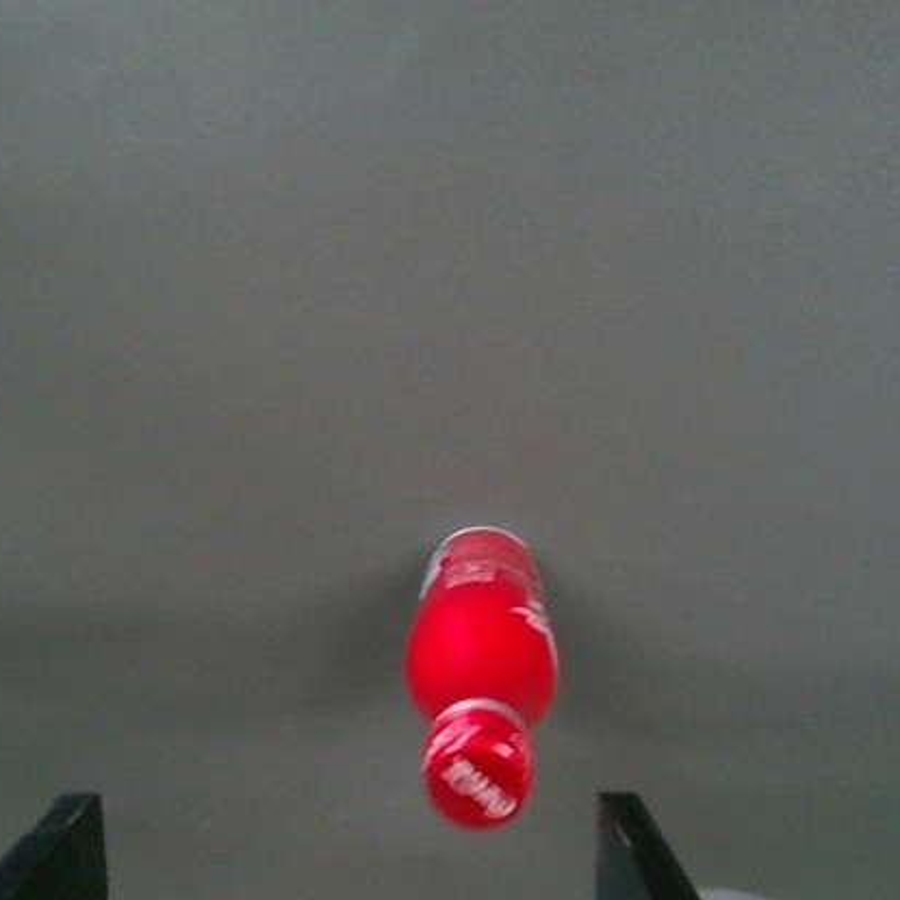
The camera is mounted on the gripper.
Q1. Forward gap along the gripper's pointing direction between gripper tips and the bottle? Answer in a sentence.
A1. The axial distance from the jaws to the bottle is 4.2 inches.

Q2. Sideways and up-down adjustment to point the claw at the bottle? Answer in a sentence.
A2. The in-plane displacement between the gripper axis and the bottle amounts to 1.4 inches right and 0.0 inches up.

